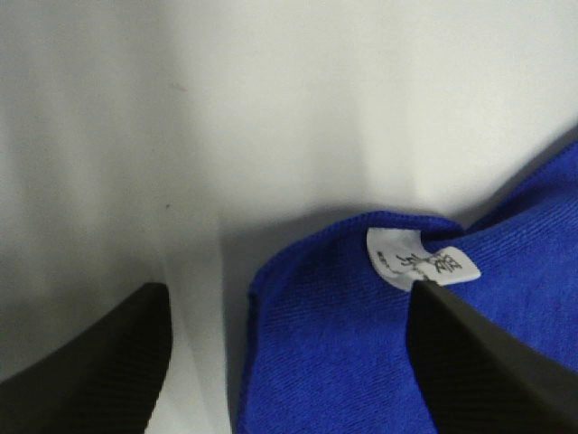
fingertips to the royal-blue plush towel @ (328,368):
4.4 cm
